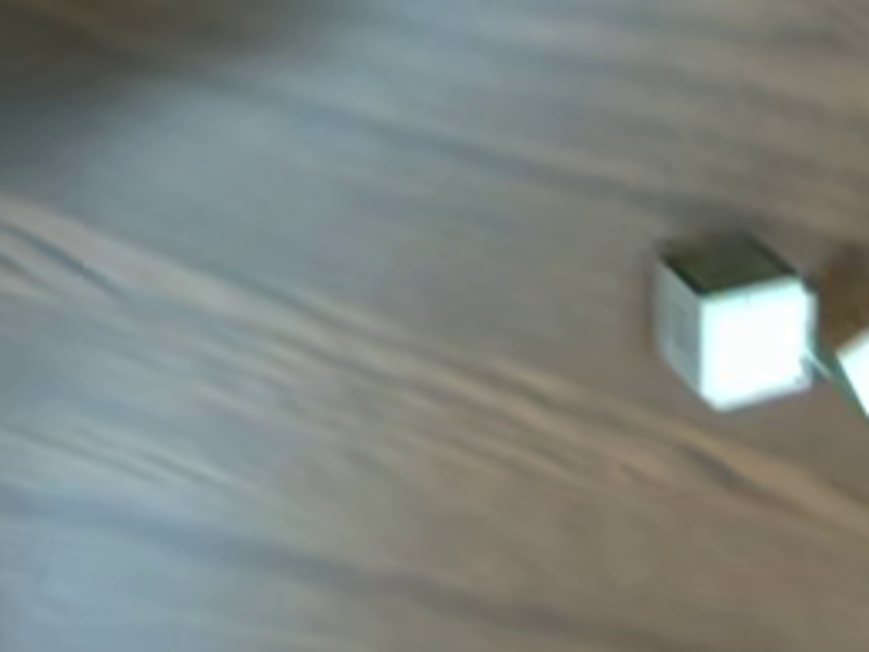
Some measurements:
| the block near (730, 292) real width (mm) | 41 |
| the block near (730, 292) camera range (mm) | 275 |
